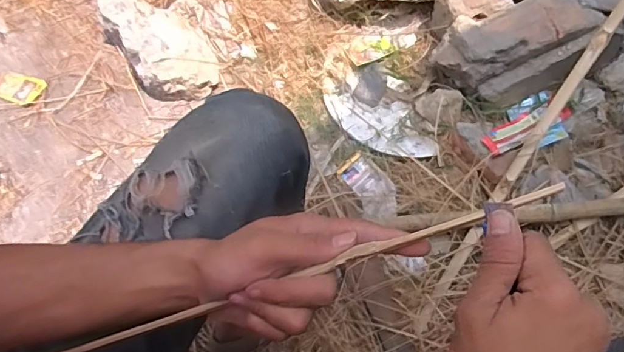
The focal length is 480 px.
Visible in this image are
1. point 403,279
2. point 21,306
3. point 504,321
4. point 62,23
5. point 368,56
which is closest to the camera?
point 504,321

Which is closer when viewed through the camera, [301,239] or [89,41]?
[301,239]

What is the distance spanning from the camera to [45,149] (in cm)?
102.2

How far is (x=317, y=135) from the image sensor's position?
1002 mm

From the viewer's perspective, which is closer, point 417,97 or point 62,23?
point 417,97

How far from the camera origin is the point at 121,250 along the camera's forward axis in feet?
1.253

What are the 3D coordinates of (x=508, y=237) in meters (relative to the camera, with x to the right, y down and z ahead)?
(0.115, 0.036, 0.269)

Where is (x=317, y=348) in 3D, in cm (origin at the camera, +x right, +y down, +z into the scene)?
(1.2, 28.2, 78.4)

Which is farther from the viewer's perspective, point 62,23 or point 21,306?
point 62,23

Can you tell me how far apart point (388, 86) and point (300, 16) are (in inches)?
11.12

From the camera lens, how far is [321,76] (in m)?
1.054

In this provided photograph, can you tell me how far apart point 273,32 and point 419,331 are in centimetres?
73.5

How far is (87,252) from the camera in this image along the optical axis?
1.284 ft

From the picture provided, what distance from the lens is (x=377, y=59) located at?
1.038 m

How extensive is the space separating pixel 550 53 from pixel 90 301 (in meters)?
0.877

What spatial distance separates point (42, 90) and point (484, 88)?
926 millimetres

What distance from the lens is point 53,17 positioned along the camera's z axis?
116.5 cm

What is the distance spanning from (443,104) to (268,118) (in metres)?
0.634

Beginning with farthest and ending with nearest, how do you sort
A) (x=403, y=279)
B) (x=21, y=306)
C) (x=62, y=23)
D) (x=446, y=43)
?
1. (x=62, y=23)
2. (x=446, y=43)
3. (x=403, y=279)
4. (x=21, y=306)

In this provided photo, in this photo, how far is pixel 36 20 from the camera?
1.154m

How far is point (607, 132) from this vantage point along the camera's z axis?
0.887 m

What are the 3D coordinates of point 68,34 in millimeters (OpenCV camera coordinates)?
(-546, -321, 1143)

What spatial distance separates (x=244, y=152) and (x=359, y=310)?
1.640 feet
